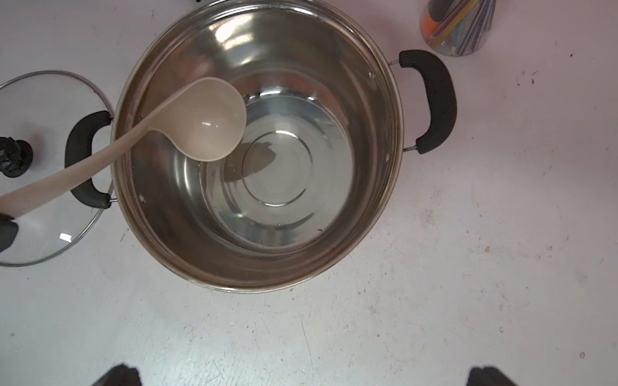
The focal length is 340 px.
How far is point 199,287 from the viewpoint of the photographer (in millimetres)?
402

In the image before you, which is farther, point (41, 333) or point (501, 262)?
point (41, 333)

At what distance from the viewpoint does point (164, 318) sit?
1.310ft

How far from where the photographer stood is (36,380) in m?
0.402

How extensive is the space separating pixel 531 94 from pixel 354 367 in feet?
1.175

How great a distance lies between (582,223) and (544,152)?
0.268 ft

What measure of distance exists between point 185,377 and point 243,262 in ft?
0.519

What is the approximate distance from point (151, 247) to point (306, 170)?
0.196 meters

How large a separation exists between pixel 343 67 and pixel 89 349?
0.419m

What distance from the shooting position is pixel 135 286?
16.14 inches

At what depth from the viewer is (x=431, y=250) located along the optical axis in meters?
0.381

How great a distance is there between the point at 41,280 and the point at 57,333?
6.5 centimetres

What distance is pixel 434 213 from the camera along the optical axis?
38.7 cm

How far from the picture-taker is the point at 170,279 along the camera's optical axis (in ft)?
1.335

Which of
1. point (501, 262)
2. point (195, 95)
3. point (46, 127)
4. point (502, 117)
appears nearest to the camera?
point (195, 95)

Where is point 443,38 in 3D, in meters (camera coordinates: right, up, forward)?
(0.159, 0.171, 0.401)

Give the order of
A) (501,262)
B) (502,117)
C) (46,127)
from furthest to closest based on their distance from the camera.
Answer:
(46,127) > (502,117) > (501,262)

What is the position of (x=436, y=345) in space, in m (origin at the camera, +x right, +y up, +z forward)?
(0.136, -0.153, 0.362)

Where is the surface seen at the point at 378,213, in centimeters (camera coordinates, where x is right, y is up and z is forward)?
(5.6, -1.5, 27.2)

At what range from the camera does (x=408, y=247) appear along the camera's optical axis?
1.258 feet

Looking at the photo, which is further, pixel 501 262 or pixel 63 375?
pixel 63 375

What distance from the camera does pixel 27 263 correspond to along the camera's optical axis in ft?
1.405

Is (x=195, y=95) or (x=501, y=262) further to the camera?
(x=501, y=262)
